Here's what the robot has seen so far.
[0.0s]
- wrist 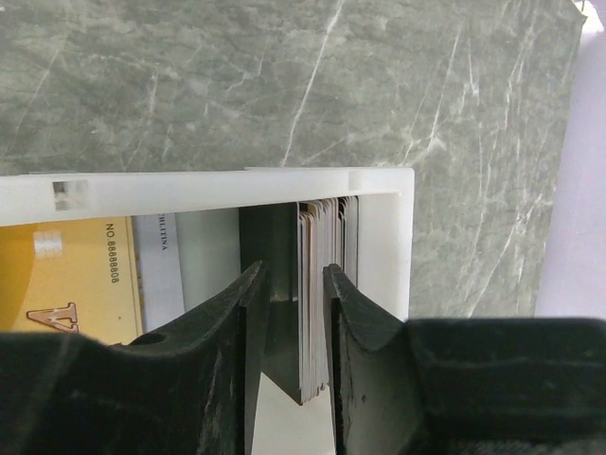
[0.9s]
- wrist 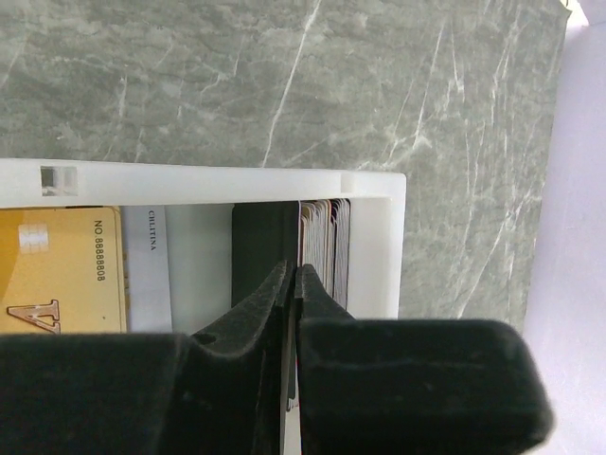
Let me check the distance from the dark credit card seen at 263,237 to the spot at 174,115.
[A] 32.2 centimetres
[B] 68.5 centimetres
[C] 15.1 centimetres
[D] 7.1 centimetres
D

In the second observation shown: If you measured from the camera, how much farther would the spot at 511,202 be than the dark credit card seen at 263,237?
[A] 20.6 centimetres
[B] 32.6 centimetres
A

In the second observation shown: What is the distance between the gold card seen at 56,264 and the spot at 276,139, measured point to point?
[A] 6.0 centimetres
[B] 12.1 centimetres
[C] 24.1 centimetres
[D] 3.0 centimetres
B

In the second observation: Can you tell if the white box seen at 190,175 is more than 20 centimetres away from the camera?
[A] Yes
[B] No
B

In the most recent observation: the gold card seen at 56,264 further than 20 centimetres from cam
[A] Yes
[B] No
B

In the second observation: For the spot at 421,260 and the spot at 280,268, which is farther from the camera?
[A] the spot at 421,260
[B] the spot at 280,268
A

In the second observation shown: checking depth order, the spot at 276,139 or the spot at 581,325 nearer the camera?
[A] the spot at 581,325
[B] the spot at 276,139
B

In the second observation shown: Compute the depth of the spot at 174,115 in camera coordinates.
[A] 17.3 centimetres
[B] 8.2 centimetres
A

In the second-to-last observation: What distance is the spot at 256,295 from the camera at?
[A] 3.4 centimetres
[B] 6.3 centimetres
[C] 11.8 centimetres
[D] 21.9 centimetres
C

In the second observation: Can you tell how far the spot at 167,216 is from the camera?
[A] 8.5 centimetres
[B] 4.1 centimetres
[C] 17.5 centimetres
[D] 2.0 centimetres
C

